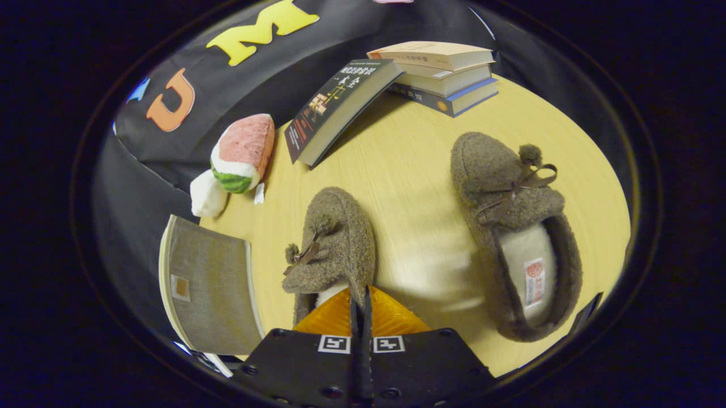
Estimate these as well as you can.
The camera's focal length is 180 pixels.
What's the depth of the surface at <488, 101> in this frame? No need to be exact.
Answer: Looks like 24 cm.
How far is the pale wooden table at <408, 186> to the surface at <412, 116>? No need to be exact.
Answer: Just about 18 cm.
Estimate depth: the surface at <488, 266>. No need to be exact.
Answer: The camera is 13 cm from the surface at <488, 266>.
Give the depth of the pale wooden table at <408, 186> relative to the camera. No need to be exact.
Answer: Roughly 22 cm from the viewpoint.
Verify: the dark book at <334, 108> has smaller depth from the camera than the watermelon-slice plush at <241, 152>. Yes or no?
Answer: yes
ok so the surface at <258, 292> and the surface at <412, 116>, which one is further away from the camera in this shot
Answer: The surface at <412, 116>, it's more distant.
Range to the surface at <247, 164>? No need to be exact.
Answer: It's 30 cm away.
